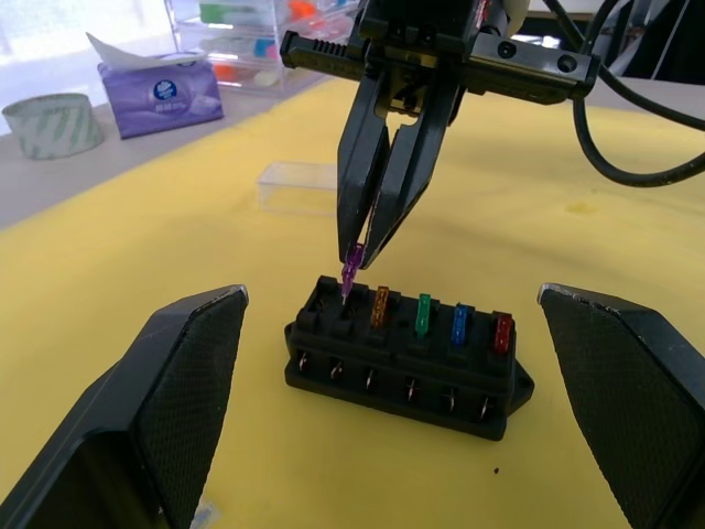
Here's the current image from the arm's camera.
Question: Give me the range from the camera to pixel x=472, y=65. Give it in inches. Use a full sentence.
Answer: Relative to the camera, pixel x=472, y=65 sits at a depth of 5.8in.

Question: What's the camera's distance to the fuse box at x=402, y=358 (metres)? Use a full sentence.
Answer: Relative to the camera, the fuse box at x=402, y=358 sits at a depth of 0.173m.

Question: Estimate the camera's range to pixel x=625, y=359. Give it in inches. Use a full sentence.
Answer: Looking through the camera, pixel x=625, y=359 is about 2.8in away.

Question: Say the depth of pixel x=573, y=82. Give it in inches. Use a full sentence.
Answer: Looking through the camera, pixel x=573, y=82 is about 5.5in away.

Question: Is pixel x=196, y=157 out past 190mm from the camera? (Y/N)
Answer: Y.

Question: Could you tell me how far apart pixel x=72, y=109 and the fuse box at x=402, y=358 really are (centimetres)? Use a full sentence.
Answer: The distance from pixel x=72, y=109 to the fuse box at x=402, y=358 is 44.2cm.

